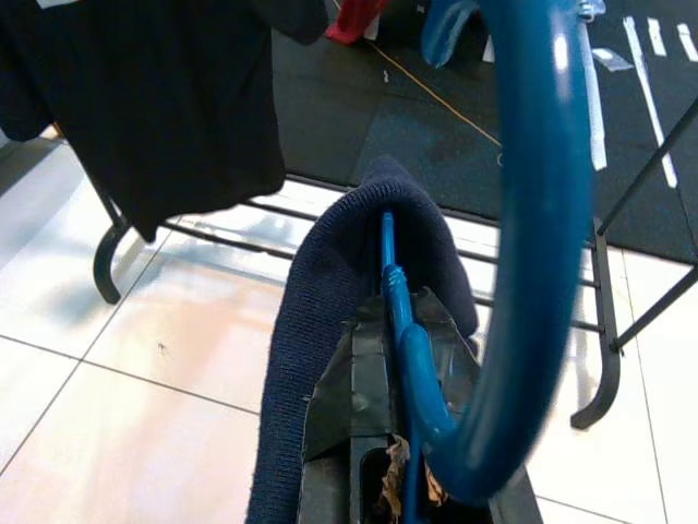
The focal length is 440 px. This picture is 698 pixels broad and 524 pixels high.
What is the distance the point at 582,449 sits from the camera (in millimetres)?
787

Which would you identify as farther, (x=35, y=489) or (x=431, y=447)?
(x=35, y=489)

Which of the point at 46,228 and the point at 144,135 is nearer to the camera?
the point at 144,135

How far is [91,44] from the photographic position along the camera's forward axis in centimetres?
52.1

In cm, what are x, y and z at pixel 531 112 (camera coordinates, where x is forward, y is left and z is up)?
(6.1, -2.5, 2.0)

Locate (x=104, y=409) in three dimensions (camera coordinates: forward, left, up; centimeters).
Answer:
(78.8, 44.0, -27.3)

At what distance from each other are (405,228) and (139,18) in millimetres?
553

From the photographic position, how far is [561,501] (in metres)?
0.736

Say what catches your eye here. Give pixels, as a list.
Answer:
- blue hanger (395, 295)

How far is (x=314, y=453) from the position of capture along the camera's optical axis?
63 millimetres

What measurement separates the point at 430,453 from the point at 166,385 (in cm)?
85.9

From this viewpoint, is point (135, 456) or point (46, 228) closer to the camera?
point (135, 456)

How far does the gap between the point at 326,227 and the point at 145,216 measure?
735 millimetres

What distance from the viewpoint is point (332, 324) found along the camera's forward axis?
113 millimetres

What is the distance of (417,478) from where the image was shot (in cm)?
6.0

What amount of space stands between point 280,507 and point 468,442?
0.049 m

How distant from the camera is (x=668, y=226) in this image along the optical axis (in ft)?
3.634

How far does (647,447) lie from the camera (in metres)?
0.801
